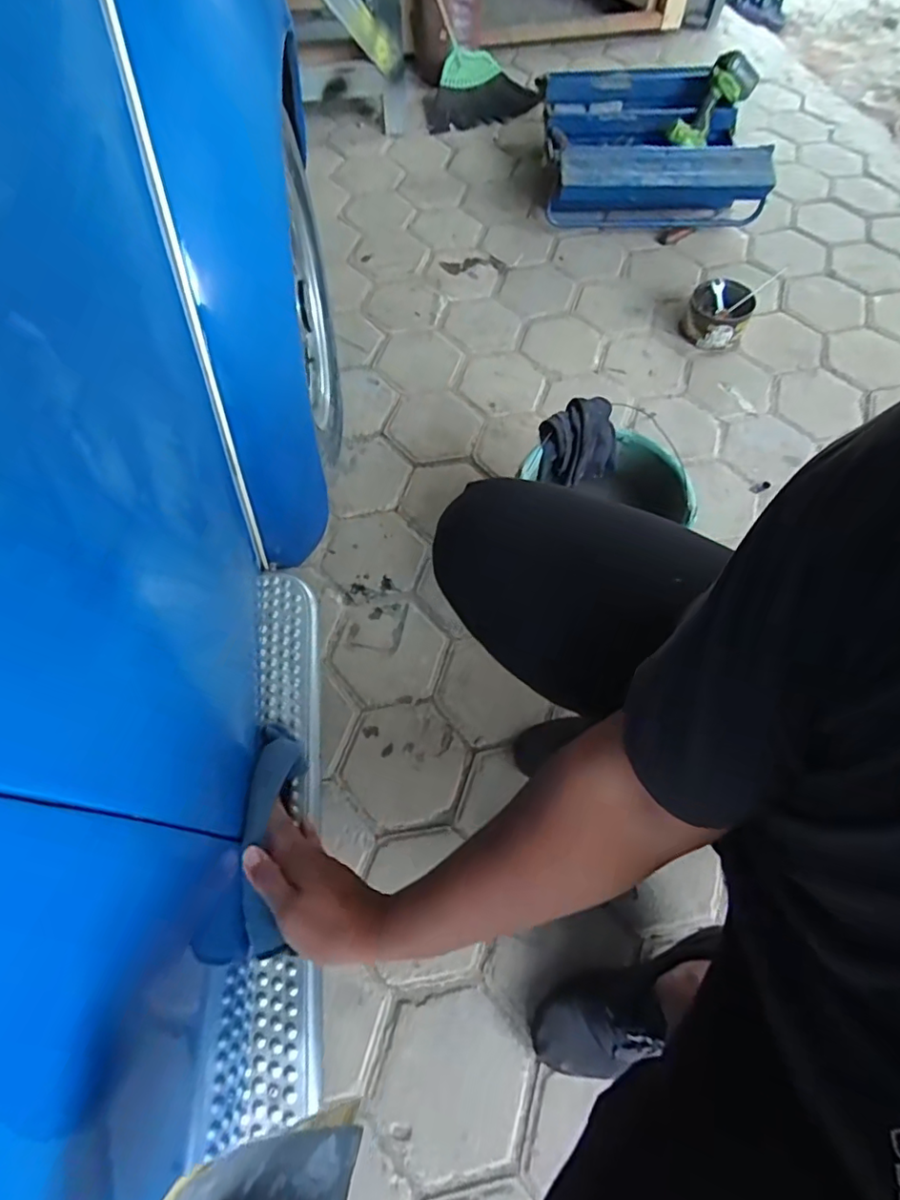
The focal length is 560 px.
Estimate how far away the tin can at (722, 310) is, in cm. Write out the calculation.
Edges: (734, 280), (699, 349)
Real span ≈ 18.7 cm
Apparent span = √((734 − 699)² + (349 − 280)²) = 77 px
Depth = focal length × real span ÷ apparent span = 560 × 18.7 ÷ 77 = 136.0 cm
